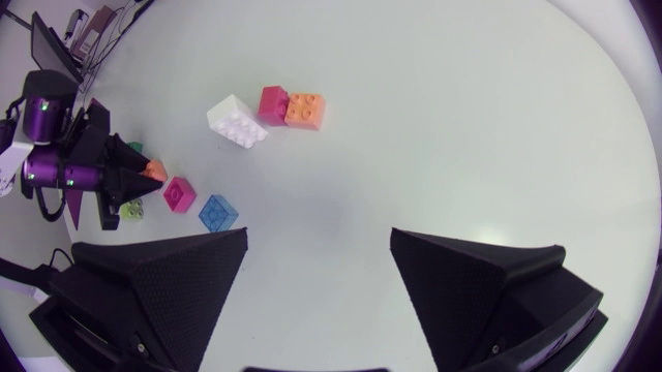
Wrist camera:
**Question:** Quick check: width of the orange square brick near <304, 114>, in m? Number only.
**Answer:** 0.033

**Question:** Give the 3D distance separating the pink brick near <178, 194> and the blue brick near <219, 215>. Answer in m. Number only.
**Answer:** 0.069

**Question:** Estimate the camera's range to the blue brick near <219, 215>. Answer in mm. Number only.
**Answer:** 218

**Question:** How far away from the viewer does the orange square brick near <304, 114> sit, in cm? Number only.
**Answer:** 21.3

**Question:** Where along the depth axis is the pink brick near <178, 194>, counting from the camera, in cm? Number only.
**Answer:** 23.6

